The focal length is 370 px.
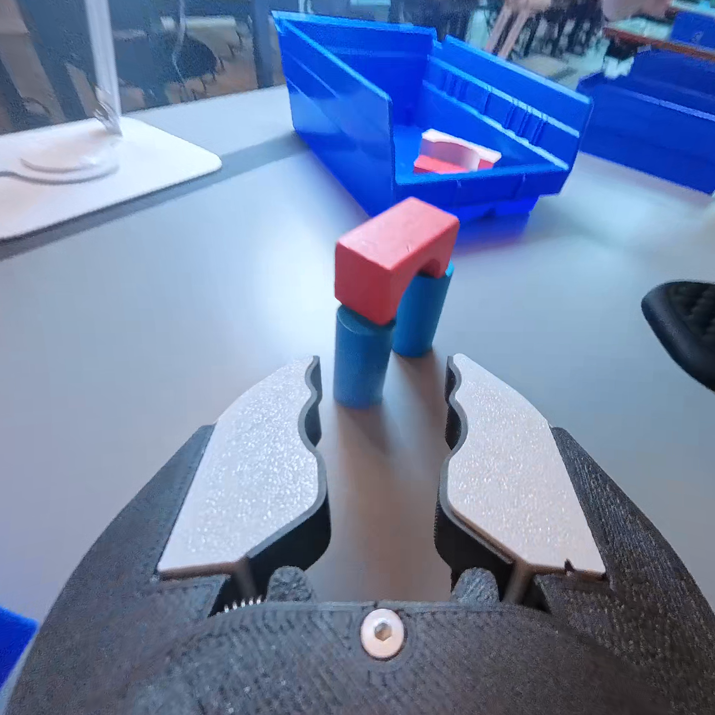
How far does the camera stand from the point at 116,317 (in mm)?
247

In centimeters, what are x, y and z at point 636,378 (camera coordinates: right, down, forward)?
(19.9, 1.7, 24.4)

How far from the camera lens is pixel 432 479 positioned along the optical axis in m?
0.183

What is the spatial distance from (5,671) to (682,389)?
1.189ft

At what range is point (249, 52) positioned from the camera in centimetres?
279.0

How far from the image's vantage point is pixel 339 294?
17.1 centimetres

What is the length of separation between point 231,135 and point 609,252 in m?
0.444

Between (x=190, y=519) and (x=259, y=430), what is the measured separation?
2.6 centimetres

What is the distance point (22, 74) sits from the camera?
187.5 cm

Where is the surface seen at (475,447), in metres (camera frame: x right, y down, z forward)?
(0.028, 0.022, 0.083)

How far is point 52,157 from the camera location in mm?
360

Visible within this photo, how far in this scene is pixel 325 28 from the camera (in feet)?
1.495

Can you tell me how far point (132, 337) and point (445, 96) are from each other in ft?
1.587

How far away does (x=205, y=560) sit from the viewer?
6.2 centimetres

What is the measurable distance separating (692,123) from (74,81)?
224.1 centimetres

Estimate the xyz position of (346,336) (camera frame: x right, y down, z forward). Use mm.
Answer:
(-4, -8, 171)

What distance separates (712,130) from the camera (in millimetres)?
533

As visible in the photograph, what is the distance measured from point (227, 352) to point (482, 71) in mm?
449
